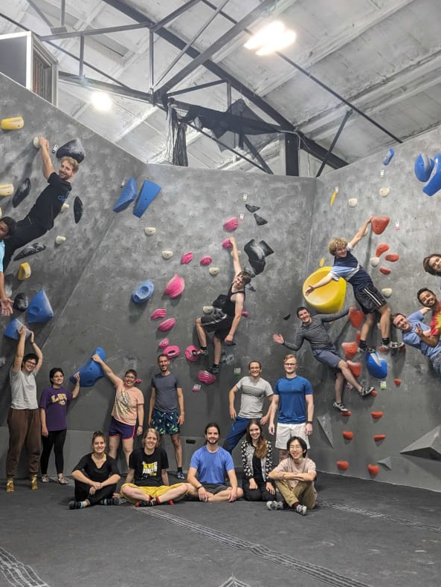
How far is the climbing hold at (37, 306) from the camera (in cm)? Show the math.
Edges: (41, 289), (41, 323)
Physical size: about 30.7 cm
Size in pixels = 323 - 289 = 34 px
Focal length: about 630 px
Distance = focal length * physical size / size in pixels = 630 * 30.7 / 34 = 568.9 cm
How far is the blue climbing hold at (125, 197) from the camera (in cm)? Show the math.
Edges: (133, 177), (116, 212)
Physical size: about 36.5 cm
Size in pixels = sqrt((133 - 116)^2 + (212 - 177)^2) = 39 px
Distance = focal length * physical size / size in pixels = 630 * 36.5 / 39 = 589.6 cm
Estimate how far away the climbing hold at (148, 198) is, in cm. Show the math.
Edges: (154, 182), (135, 216)
Physical size: about 38.3 cm
Size in pixels = sqrt((154 - 135)^2 + (216 - 182)^2) = 39 px
Distance = focal length * physical size / size in pixels = 630 * 38.3 / 39 = 618.7 cm
